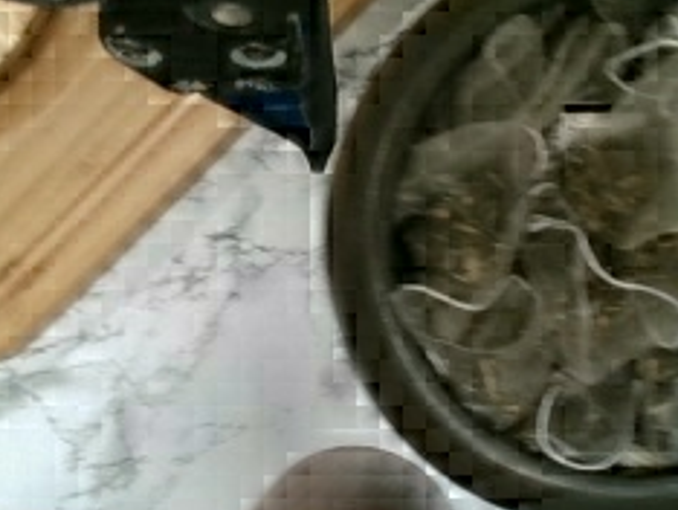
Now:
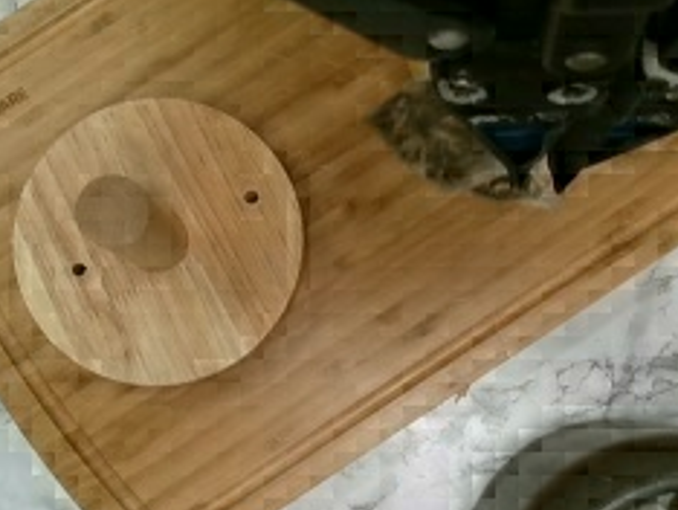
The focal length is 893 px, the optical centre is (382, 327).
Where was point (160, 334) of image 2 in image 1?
out of view
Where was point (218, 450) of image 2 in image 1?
[19, 190]
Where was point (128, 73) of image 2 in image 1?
out of view
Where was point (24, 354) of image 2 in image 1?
out of view
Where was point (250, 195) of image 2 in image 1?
out of view
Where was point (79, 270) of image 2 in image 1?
out of view
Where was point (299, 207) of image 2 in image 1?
out of view
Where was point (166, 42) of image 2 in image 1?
out of view
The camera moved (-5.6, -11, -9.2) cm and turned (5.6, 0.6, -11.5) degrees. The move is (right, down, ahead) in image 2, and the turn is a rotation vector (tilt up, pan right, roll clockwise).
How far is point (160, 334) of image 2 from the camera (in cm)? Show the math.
In image 1: out of view, so can't triangulate
Depth by eye ≈ 43.5 cm
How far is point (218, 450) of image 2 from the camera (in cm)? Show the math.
In image 1: (19, 190)
Lens distortion: small
Corrected for the turn = (19, 190) rotated by (-5.6, -0.6, 11.5) degrees = (39, 208)
Disparity in y = 208 - 450 = -242 px
Pixels from centre = 208 - 327 = -119 px
Depth = (focal length * move down - pixels from centre * move ahead) / disparity = (893 * (-11) - (-119) * (-9.2)) / (-242) = (-9823 - 1094.8) / (-242) = -10917.8 / (-242) = 45.1 cm
